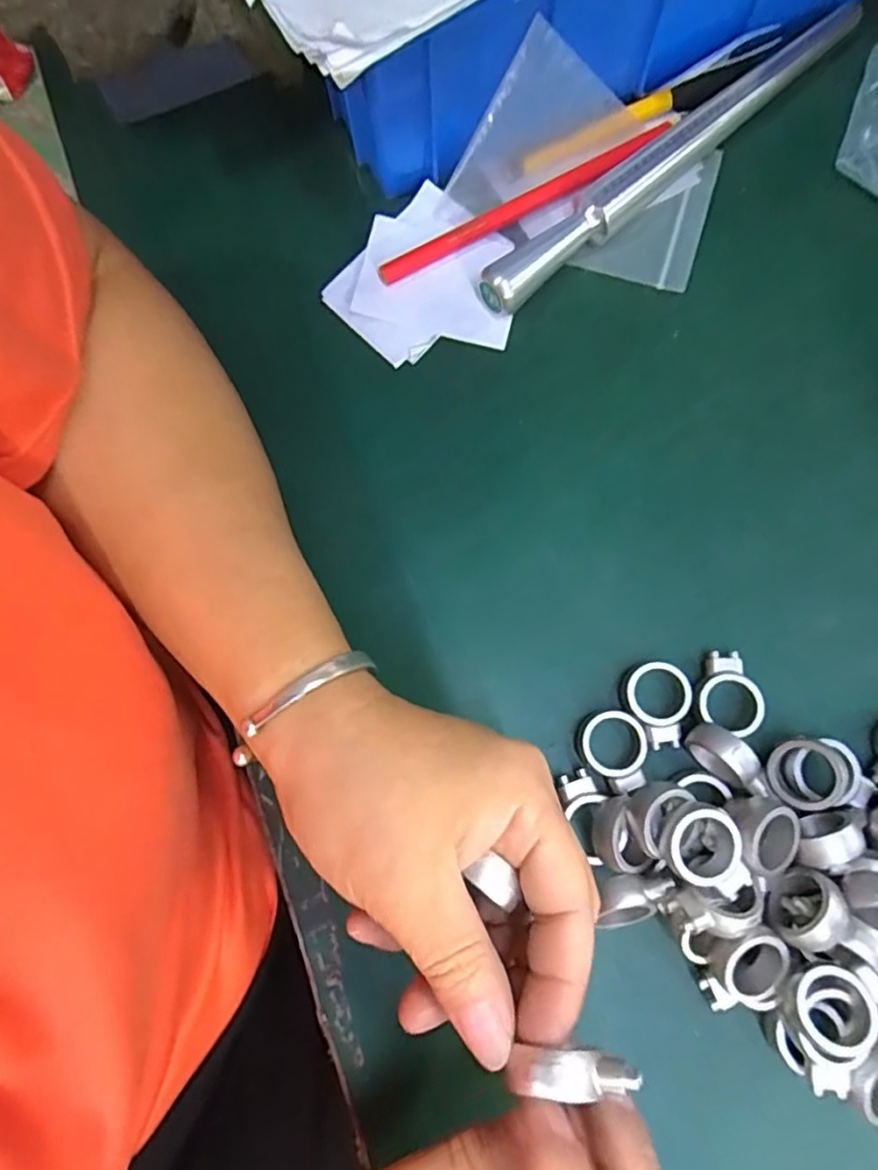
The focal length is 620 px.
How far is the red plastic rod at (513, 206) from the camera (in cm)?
28.9
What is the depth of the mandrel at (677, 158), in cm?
29.3
